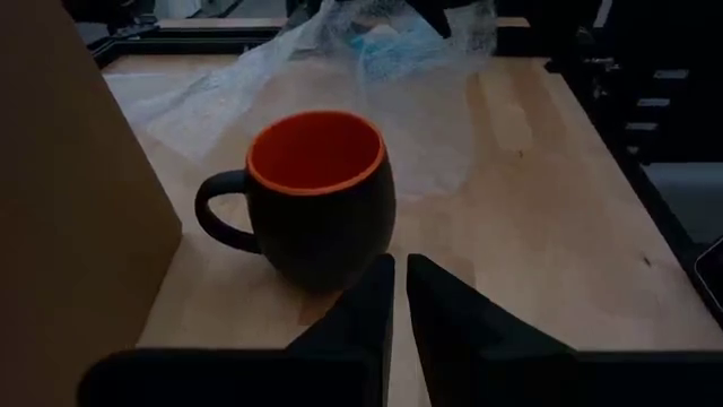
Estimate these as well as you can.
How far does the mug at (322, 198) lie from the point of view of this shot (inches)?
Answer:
7.9 in.
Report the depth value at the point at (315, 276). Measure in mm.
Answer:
241 mm.
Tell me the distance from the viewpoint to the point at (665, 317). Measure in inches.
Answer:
9.9 in.
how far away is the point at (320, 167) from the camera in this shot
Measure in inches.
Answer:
10.7 in.
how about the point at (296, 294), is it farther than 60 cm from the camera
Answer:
Nope.
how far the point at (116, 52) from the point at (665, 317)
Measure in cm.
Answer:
81.5 cm.
